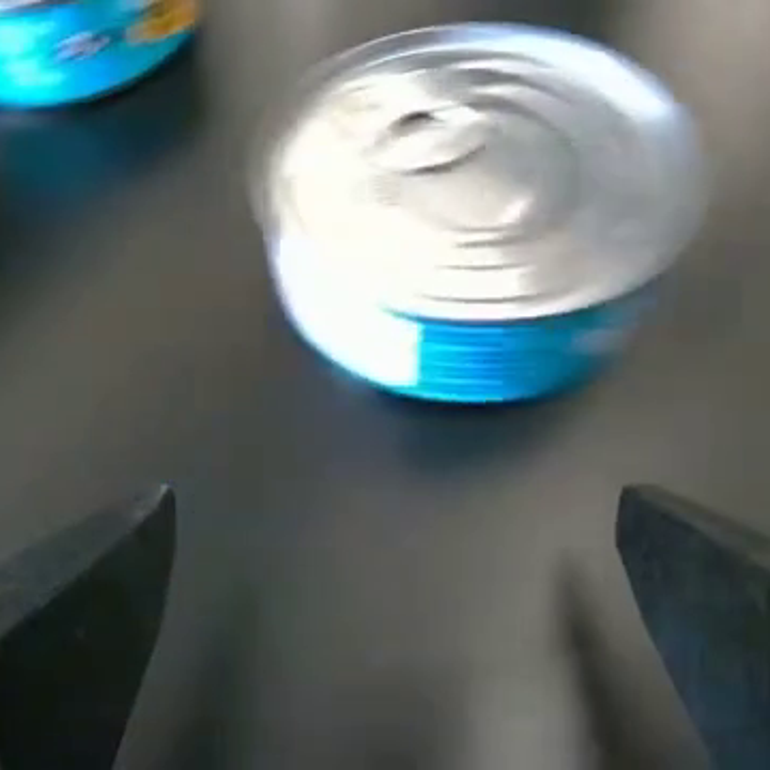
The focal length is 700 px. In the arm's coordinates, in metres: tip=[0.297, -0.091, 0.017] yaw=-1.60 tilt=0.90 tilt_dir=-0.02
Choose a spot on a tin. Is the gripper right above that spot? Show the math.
Tin: pixel (482, 214)
Spot straight below the gripper: (392, 561)
Offset right in the image ≈ 0.016 m
Offset up in the image ≈ 0.054 m
Image right, in the arm's axes = (cos(yaw), sin(yaw)) = (cos(-1.60), sin(-1.60)) = (-0.029, -1.000)
Image up, in the arm's axes = (-sin(yaw), cos(yaw)) = (1.000, -0.029)
Move = offset right × image right + offset up × image up = 0.016 × (-0.029, -1.000) + 0.054 × (1.000, -0.029) = (0.054, -0.018) m
New position = tip + move = (0.297, -0.091) + (0.054, -0.018) = (0.351, -0.109) m
Length of the move = √(0.054² + (-0.018)²) = 0.057 m
Lined up (within 0.02 m)? 0.057 ≥ 0.02, so no
